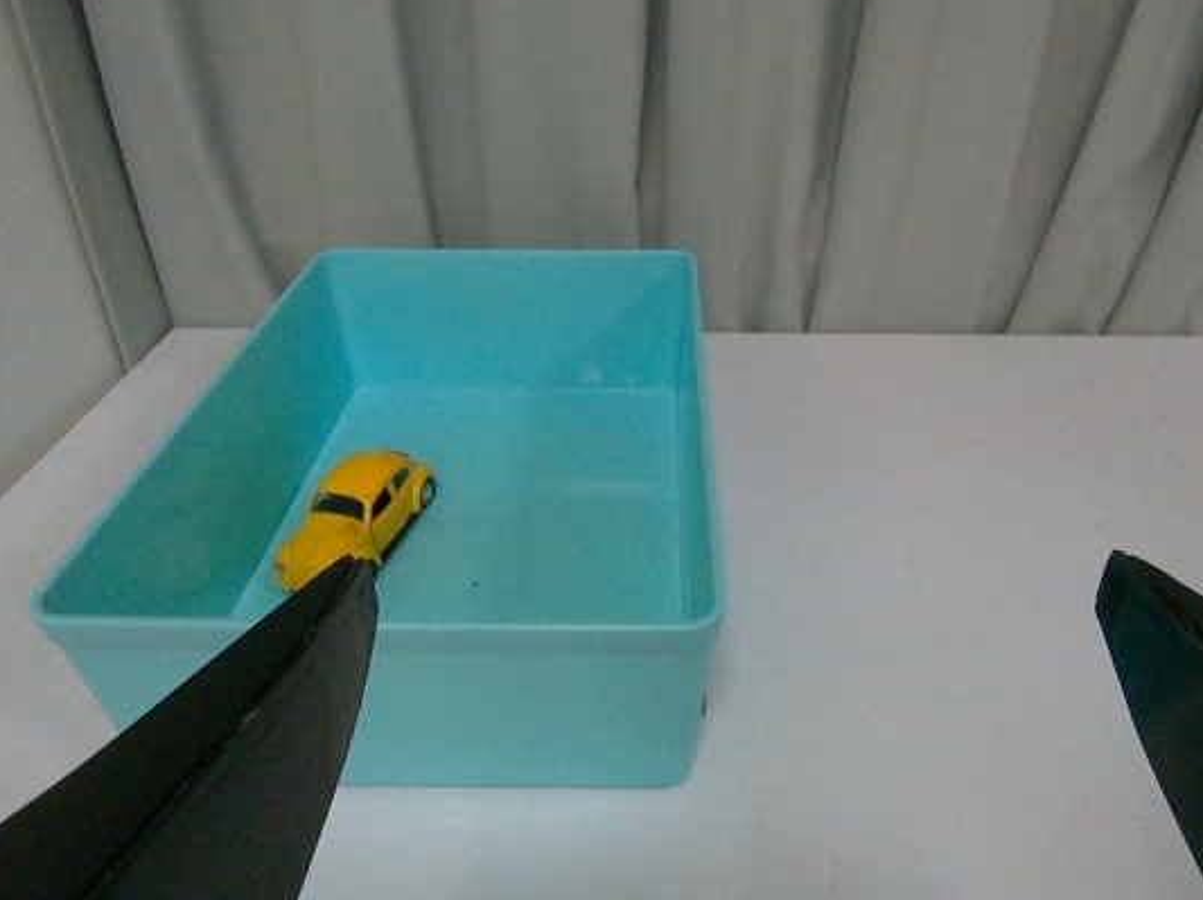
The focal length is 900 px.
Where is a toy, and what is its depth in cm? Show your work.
Location: (369, 497)
Edges: (316, 494), (387, 553)
Size in the image = √((387 - 316)² + (553 - 494)²) = 92 px
Actual size ≈ 4.6 cm
Distance = focal length · actual size / size in the image = 900 · 4.6 / 92 = 45.0 cm
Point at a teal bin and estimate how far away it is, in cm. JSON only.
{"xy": [549, 598], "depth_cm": 44.3}
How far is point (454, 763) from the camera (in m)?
0.35
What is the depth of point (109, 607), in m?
0.34
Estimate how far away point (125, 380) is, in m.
0.63
